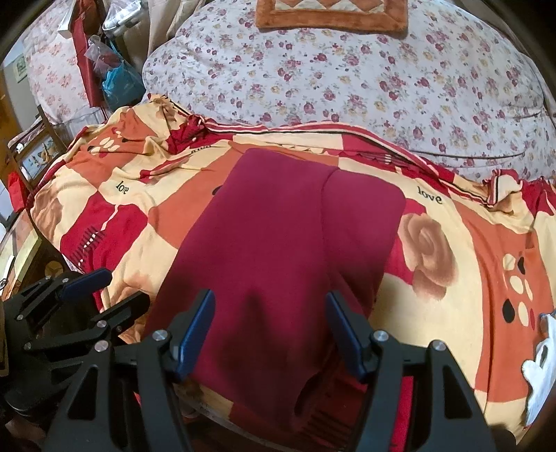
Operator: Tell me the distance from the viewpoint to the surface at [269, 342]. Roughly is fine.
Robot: 13 cm
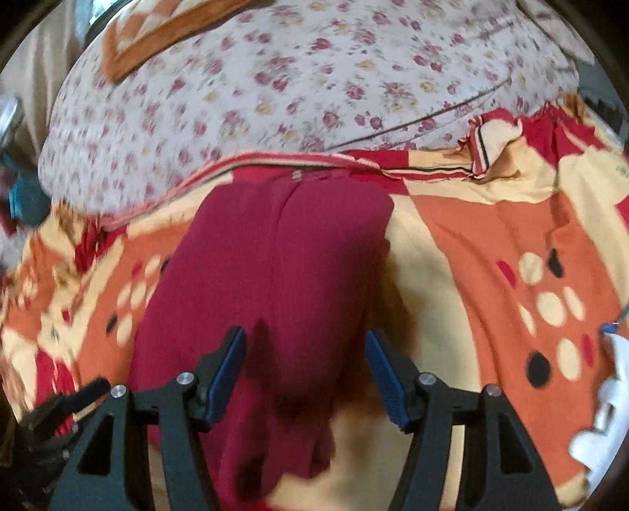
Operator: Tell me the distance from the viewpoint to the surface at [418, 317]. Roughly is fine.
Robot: 17 cm
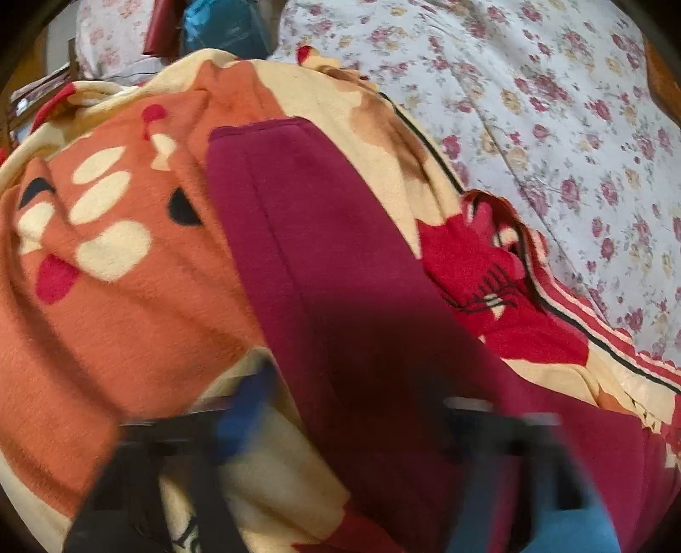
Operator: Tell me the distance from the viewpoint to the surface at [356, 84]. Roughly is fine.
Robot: 20 cm
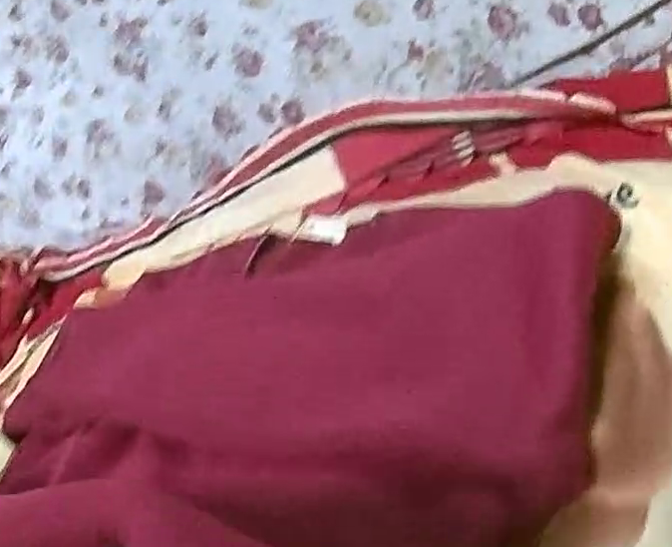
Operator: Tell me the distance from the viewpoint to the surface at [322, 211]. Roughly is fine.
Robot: 48 cm
